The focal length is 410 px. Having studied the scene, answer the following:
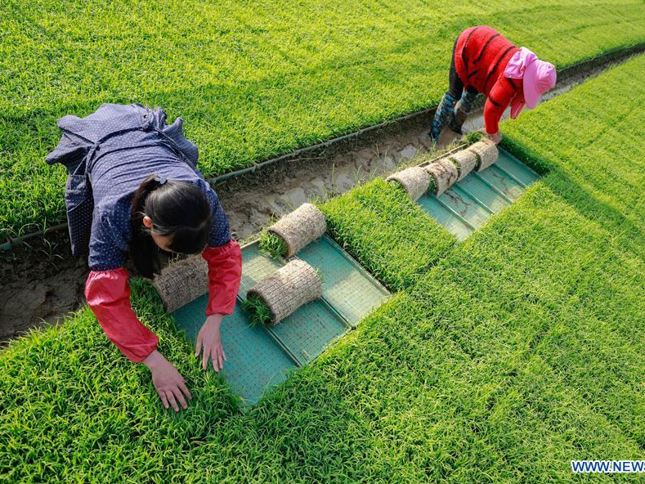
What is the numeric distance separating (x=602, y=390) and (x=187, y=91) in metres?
4.57

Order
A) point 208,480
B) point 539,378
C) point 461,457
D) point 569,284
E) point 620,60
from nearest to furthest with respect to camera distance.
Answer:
point 208,480 → point 461,457 → point 539,378 → point 569,284 → point 620,60

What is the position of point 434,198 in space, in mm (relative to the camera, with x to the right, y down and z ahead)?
(1217, -474, 4458)

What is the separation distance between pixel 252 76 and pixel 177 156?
2.61 m

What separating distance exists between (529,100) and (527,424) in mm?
3146

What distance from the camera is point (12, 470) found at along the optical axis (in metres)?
1.94

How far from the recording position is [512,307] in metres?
3.51

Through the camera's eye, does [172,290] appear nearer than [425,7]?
Yes

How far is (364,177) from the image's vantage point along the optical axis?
4.64 meters

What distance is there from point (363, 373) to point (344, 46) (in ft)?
15.7

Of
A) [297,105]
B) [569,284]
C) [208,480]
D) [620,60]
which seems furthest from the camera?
[620,60]

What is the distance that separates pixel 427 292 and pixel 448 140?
2916 mm

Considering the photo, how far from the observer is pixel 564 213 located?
15.1ft

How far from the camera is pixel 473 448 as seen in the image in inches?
104

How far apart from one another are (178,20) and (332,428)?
16.1 ft

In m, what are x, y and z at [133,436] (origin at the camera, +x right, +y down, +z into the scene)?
(-1.00, 1.03, 2.21)

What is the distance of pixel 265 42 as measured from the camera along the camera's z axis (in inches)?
209

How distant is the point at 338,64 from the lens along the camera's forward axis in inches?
216

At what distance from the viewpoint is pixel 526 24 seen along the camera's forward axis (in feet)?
30.0

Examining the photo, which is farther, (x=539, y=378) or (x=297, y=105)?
(x=297, y=105)

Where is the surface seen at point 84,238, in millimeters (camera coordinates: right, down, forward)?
(-1470, -22, 2591)

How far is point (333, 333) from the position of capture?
307cm

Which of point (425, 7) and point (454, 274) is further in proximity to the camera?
point (425, 7)
